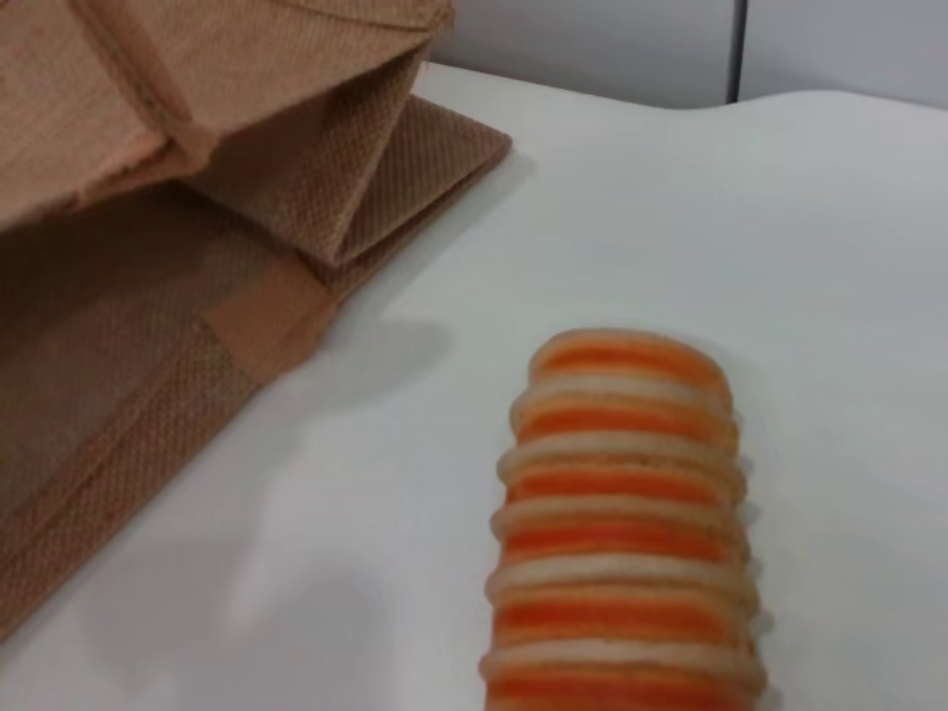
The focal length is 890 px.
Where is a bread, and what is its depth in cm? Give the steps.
Pixel: (624, 519)
Opposite edges: (493, 519), (742, 519)
Size in pixels = 742 - 493 = 249 px
True size: about 6.0 cm
Distance from the camera = focal length * true size / size in pixels = 890 * 6.0 / 249 = 21.4 cm
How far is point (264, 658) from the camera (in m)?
0.239
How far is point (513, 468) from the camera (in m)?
0.230
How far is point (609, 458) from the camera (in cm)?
21.7
